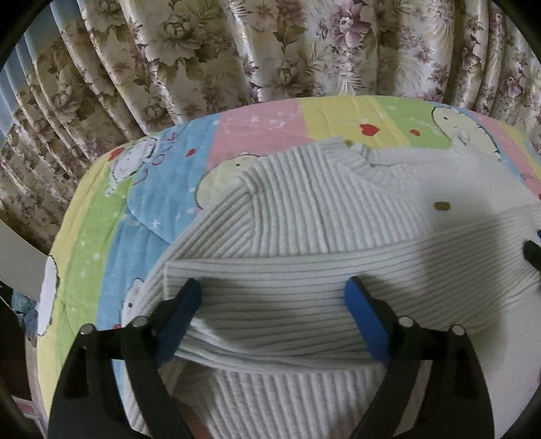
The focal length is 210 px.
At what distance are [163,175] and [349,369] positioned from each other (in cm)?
25.6

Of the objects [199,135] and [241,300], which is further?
[199,135]

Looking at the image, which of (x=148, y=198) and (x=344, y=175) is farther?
(x=148, y=198)

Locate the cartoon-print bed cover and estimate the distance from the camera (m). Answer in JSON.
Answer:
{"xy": [135, 209], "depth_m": 0.199}

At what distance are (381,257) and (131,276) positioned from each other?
203mm

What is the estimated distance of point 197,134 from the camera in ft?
0.84

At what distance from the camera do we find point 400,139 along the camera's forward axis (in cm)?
18.4

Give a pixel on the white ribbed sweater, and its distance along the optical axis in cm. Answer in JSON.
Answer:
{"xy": [338, 216], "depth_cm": 14.2}

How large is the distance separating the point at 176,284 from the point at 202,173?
0.13m

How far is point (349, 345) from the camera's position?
0.319ft

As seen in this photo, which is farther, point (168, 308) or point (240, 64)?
point (240, 64)

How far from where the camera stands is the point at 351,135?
7.80 inches

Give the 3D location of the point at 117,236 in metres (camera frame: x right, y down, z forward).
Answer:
(-0.168, 0.016, 0.182)

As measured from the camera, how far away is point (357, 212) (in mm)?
142

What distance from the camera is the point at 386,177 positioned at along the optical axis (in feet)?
0.51

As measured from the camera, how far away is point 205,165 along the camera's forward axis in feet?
0.69

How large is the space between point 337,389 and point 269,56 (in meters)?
0.53

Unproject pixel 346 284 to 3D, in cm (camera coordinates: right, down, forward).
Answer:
(4.4, 3.6, 11.1)

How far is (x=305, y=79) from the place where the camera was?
1.456 ft
